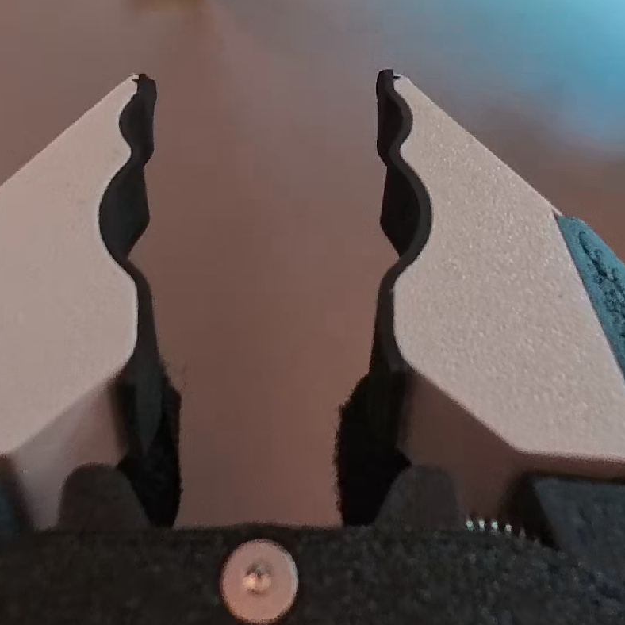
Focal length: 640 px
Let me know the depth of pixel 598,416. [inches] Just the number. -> 2.9
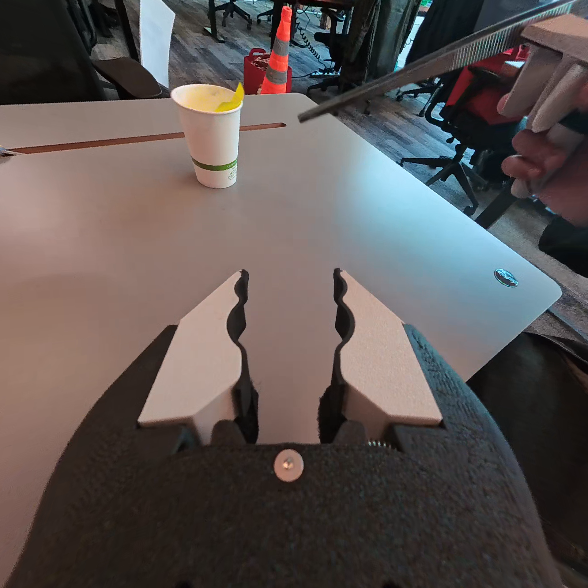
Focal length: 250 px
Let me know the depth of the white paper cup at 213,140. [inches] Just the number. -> 12.9
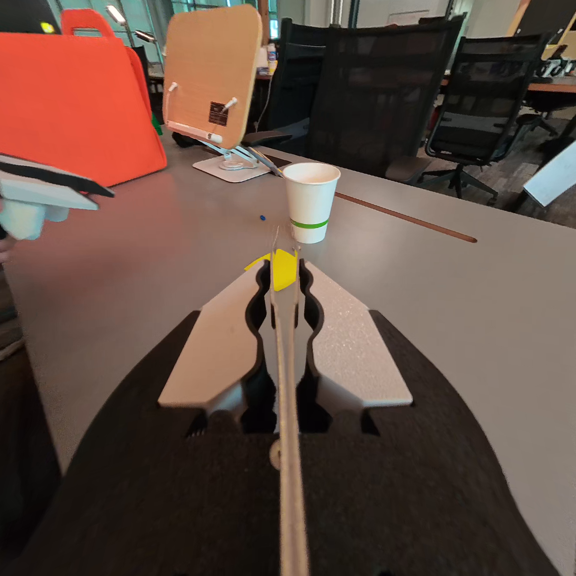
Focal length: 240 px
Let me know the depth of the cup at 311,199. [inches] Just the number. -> 14.3
